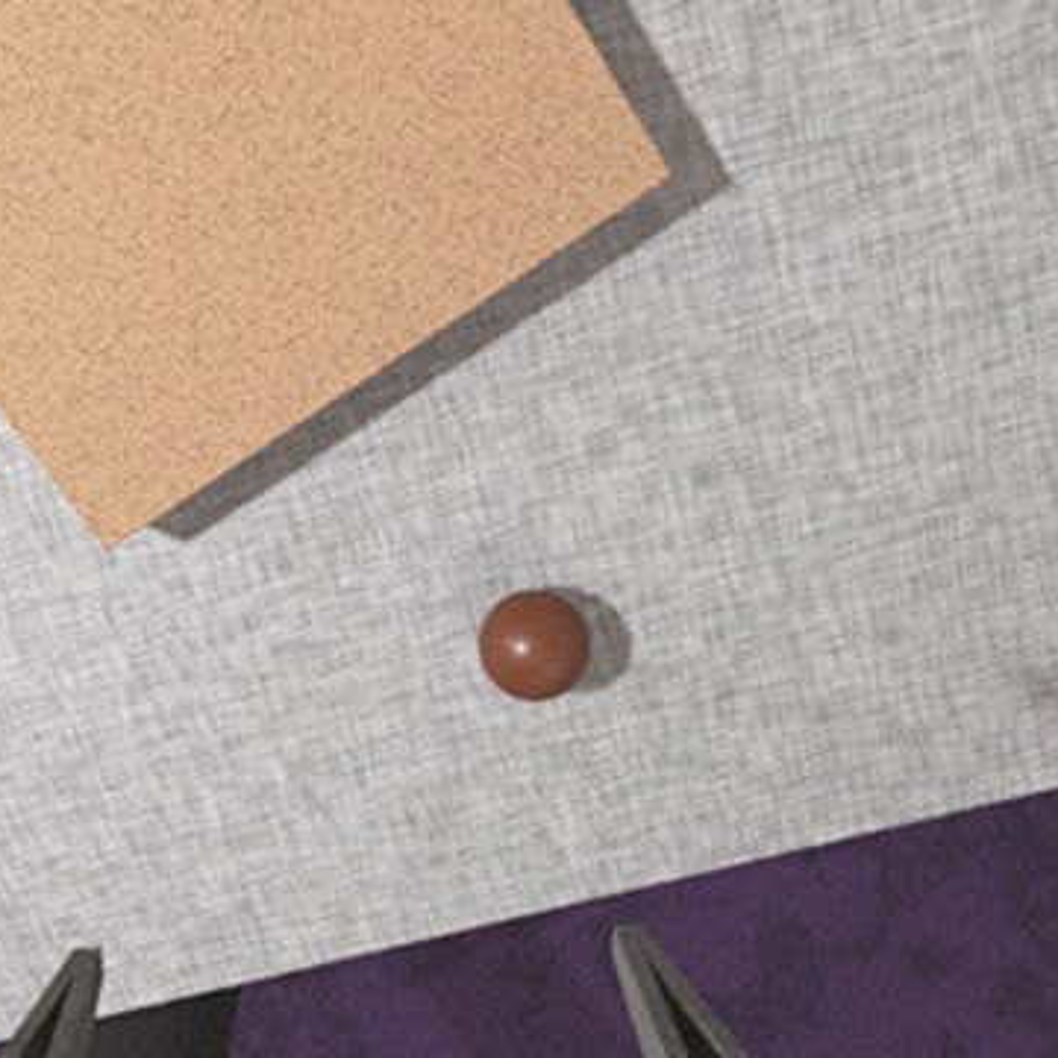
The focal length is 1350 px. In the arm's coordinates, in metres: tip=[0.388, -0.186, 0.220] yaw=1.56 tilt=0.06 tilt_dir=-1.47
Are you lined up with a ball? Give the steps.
Ball: pixel (536, 645)
Going straight down, the gripper lands at: (388, 413)
Offset right in the image ≈ 0.048 m
Offset up in the image ≈ -0.072 m
Image right, in the arm's axes = (cos(yaw), sin(yaw)) = (cos(1.56), sin(1.56)) = (0.011, 1.000)
Image up, in the arm's axes = (-sin(yaw), cos(yaw)) = (-1.000, 0.011)
Move = offset right × image right + offset up × image up = 0.048 × (0.011, 1.000) + (-0.072) × (-1.000, 0.011) = (0.073, 0.047) m
Target = tip + move = (0.388, -0.186) + (0.073, 0.047) = (0.461, -0.139) m
Distance to move = √(0.073² + 0.047²) = 0.087 m
Lined up (within 0.02 m)? 0.087 ≥ 0.02, so no
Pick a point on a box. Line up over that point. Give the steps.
Box: pixel (201, 201)
Going straight down, the gripper lands at: (388, 413)
Offset right in the image ≈ -0.054 m
Offset up in the image ≈ 0.077 m
Image right, in the arm's axes = (cos(yaw), sin(yaw)) = (cos(1.56), sin(1.56)) = (0.011, 1.000)
Image up, in the arm's axes = (-sin(yaw), cos(yaw)) = (-1.000, 0.011)
Move = offset right × image right + offset up × image up = -0.054 × (0.011, 1.000) + 0.077 × (-1.000, 0.011) = (-0.078, -0.053) m
Target = tip + move = (0.388, -0.186) + (-0.078, -0.053) = (0.310, -0.239) m
Distance to move = √((-0.078)² + (-0.053)²) = 0.094 m
Lined up before the move (within 0.02 m)? 0.094 ≥ 0.02, so no
